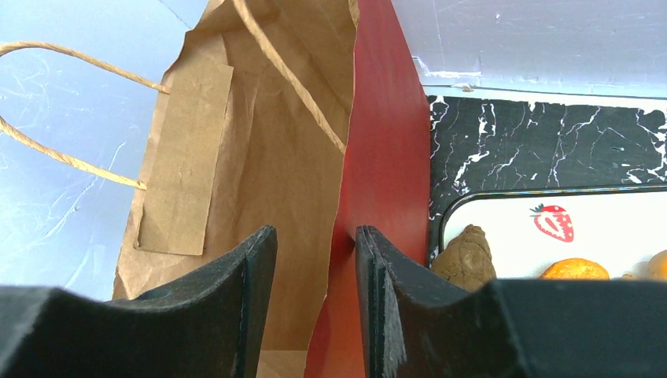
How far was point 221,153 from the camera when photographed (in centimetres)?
25.0

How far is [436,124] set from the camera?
1.395 ft

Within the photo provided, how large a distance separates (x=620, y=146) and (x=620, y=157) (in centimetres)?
1.2

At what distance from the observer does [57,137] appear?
1.439 ft

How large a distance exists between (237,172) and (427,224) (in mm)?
212

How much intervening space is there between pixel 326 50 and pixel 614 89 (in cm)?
30.1

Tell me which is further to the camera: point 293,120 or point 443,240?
point 443,240

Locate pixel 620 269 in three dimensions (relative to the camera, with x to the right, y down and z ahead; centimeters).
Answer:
(25.3, 6.8, 29.7)

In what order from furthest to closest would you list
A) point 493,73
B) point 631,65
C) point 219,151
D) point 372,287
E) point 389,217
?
point 493,73, point 631,65, point 219,151, point 389,217, point 372,287

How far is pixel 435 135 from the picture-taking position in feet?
1.381

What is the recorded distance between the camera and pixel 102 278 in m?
0.526

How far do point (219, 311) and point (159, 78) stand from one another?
0.553 meters

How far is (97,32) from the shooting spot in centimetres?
44.8

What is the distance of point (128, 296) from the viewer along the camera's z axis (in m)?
0.185

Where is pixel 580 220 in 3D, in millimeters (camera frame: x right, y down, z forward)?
(235, 27, 322)

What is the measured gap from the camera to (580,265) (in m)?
0.290

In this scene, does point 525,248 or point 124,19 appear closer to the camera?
point 525,248
